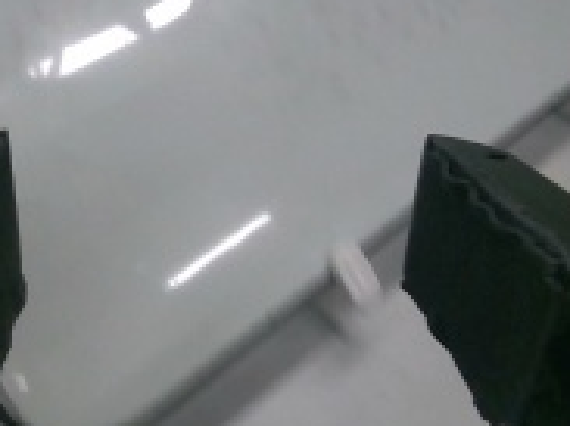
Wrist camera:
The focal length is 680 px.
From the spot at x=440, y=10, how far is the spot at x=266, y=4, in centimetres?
The distance is about 7.7 cm.
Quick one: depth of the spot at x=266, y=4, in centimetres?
I'd estimate 22.1 cm.
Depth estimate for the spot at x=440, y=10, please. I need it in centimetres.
Roughly 26.5 cm from the viewpoint.
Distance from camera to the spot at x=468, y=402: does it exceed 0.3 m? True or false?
False
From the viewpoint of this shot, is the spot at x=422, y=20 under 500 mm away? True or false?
True
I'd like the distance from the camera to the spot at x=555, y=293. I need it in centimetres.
The camera is 8.3 cm from the spot at x=555, y=293.
